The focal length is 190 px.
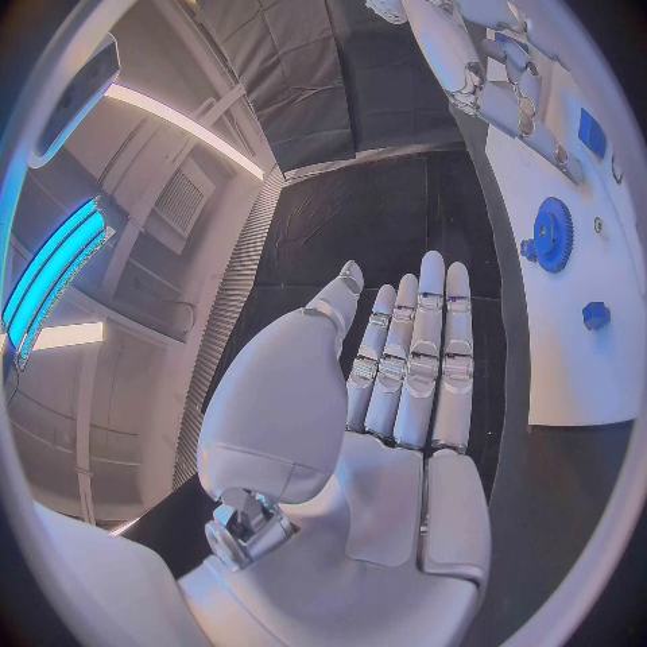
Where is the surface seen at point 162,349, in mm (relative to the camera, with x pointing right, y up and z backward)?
(-1547, -187, -1301)

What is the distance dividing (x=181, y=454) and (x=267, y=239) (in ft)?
5.064

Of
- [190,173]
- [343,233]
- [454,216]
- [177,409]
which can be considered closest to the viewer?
[454,216]

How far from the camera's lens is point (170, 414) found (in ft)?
3.926

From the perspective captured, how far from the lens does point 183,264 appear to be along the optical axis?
1.656m

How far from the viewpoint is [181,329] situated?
149.6cm

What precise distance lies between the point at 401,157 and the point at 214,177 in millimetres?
2252

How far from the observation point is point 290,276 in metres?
1.024

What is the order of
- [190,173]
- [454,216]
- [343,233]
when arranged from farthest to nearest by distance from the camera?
[190,173]
[343,233]
[454,216]

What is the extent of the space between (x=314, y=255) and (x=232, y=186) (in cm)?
194.1

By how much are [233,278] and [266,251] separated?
0.372 m

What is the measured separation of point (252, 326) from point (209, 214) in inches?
66.19

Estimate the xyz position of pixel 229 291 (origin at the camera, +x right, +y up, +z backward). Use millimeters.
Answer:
(-768, 212, -1321)

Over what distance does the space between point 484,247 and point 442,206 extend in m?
0.264

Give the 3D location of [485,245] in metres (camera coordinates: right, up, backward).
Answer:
(0.707, 0.281, -0.599)

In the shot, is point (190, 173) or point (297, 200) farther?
point (190, 173)

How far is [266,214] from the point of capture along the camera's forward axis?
1.387 m

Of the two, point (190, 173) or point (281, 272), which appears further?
point (190, 173)

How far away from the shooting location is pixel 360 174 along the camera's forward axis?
1030mm

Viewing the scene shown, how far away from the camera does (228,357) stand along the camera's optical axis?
3.423 feet

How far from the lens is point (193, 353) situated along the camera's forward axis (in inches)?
53.01

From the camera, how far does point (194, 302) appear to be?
5.105ft
